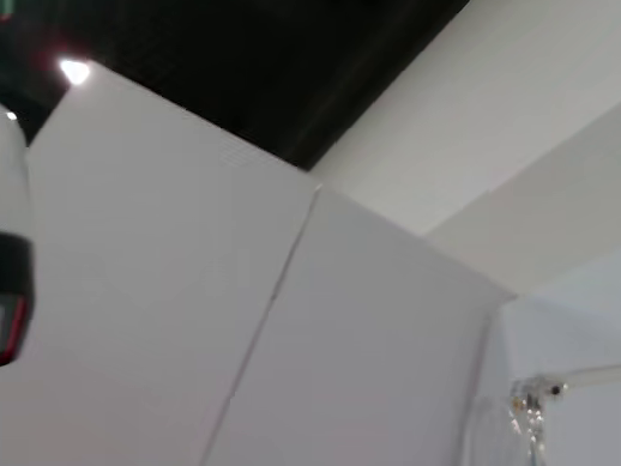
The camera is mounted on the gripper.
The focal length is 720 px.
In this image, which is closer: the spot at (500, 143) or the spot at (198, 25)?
The spot at (500, 143).
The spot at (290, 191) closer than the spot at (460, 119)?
Yes.
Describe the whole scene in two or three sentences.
The blurry, tilted view is mostly filled with smooth pale surfaces, with a dark area along the top and a bright spot of light at the upper left. Part of a white, black and red object shows at the left edge. Something shiny and see-through is at the lower right.
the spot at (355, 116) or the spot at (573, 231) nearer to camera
The spot at (573, 231).
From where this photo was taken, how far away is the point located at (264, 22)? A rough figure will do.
3.2 meters.
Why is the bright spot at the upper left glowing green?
It isn't green; the bright spot is white with a pinkish glow around it.
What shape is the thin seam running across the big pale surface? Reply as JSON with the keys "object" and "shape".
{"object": "seam", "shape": "nearly straight line"}
